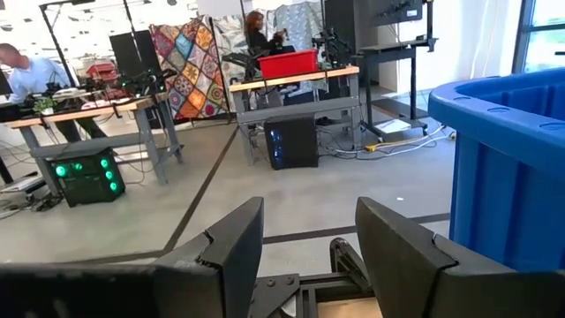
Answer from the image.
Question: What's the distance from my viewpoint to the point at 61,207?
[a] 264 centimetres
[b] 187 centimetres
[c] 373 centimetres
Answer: a

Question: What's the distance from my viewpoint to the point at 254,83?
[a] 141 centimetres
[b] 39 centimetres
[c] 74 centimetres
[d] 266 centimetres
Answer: d

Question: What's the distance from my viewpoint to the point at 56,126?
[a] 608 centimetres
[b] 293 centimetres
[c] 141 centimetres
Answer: b

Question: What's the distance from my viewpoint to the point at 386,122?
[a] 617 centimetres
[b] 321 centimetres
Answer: b

